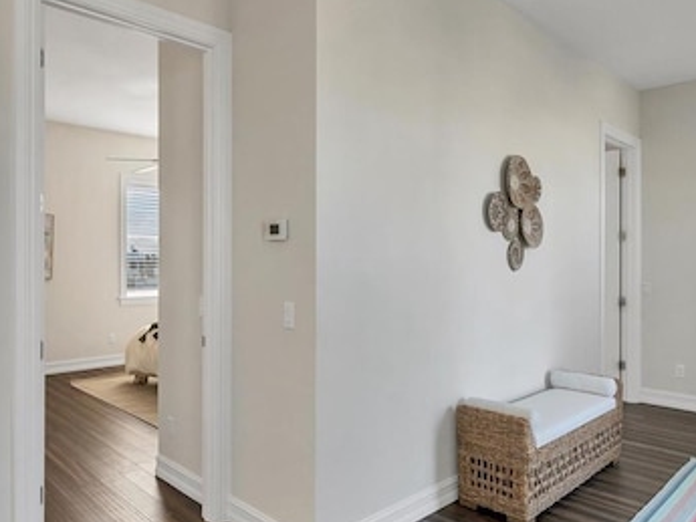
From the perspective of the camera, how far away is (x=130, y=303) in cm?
724

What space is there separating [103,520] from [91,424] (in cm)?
184

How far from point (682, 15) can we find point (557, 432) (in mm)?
2872

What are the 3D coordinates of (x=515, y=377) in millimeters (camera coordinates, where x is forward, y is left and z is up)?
(3744, -1076, -752)

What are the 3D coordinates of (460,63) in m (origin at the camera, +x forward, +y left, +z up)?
(3.25, -0.64, 1.14)

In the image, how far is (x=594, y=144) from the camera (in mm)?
4705

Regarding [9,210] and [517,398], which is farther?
[517,398]

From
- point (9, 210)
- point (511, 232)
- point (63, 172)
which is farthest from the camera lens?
point (63, 172)

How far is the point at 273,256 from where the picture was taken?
2.64 m

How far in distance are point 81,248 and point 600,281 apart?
571cm

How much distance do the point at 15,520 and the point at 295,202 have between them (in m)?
1.68

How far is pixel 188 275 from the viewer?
10.7 ft

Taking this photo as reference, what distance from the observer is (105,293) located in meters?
7.02

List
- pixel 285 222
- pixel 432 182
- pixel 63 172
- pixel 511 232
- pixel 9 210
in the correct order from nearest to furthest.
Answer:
pixel 9 210 < pixel 285 222 < pixel 432 182 < pixel 511 232 < pixel 63 172

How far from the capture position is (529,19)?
3861 mm

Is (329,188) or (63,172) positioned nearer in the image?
(329,188)

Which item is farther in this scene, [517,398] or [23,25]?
[517,398]

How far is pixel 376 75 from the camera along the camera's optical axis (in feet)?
8.89

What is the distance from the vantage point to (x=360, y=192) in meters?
2.64

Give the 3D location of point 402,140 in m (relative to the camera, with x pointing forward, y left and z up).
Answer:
(2.86, -0.27, 0.61)

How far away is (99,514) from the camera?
9.73 feet

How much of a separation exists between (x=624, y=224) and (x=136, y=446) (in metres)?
4.73

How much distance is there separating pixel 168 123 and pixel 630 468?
3.62 metres
